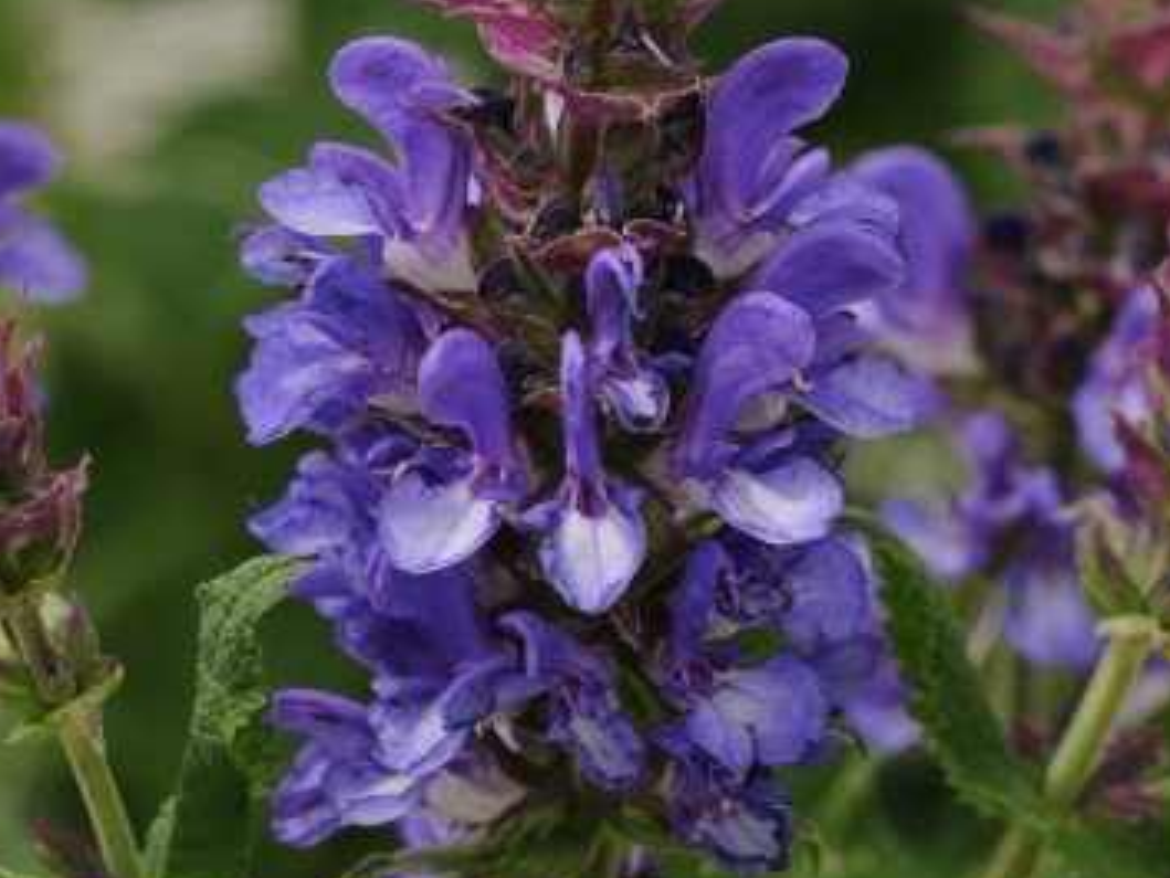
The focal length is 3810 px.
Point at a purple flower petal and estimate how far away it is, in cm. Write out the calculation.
Pixel: (760, 147)
Opposite edges: (717, 263), (803, 41)
Apparent size = √((803 − 717)² + (263 − 41)²) = 238 px
True size ≈ 1.6 cm
Depth = focal length × true size / apparent size = 3810 × 1.6 / 238 = 25.6 cm
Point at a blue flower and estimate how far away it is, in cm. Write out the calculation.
Pixel: (379, 187)
Opposite edges: (372, 266), (406, 41)
Apparent size = √((406 − 372)² + (266 − 41)²) = 228 px
True size ≈ 1.5 cm
Depth = focal length × true size / apparent size = 3810 × 1.5 / 228 = 25.1 cm
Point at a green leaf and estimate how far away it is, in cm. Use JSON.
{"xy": [220, 757], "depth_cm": 25.7}
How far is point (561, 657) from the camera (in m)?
0.240
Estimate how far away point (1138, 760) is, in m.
0.281
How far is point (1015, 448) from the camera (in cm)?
32.8
